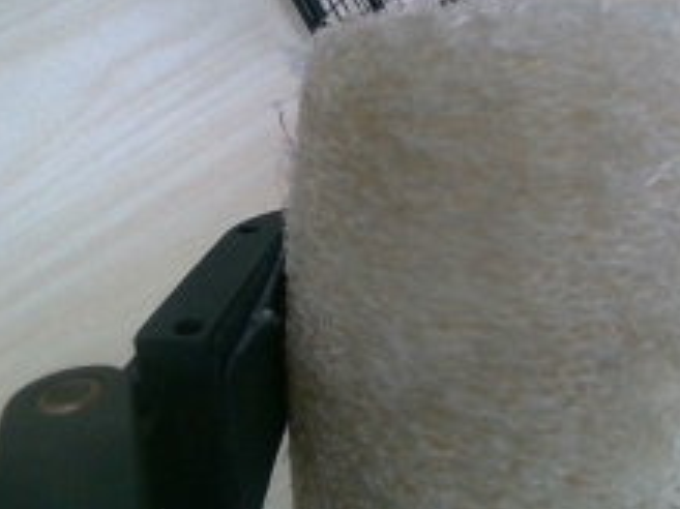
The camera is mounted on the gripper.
how far away is the spot at [594, 234] from the camera in this shot
[a] 1.3 inches [b] 2.6 inches
Answer: [b] 2.6 inches
what's the real distance the spot at [476, 54] to the spot at [628, 277]
[a] 0.3 inches [b] 0.5 inches [c] 0.7 inches [d] 1.1 inches
Answer: [d] 1.1 inches
What is the depth value of the spot at [610, 467]?
[a] 2.6 inches [b] 1.2 inches [c] 0.6 inches
Answer: [a] 2.6 inches
Looking at this photo, would you say the spot at [284, 274] is nearer to the camera than the spot at [476, 54]?
[a] No [b] Yes
Answer: [a] No
How far away from the viewer does the spot at [594, 122] sit?
[a] 2.6 inches [b] 3.8 inches
Answer: [a] 2.6 inches
How far into the scene is the spot at [628, 277], counting from the camera?
[a] 1.8 inches [b] 3.8 inches [c] 1.2 inches [d] 2.6 inches
Answer: [d] 2.6 inches
Find the real distance, not the image one, between the spot at [594, 234] and the spot at [610, 467].
Answer: 0.9 inches.
Range to the spot at [138, 225]?
[a] 5.6 inches [b] 1.8 inches [c] 3.1 inches [d] 9.8 inches
Answer: [d] 9.8 inches
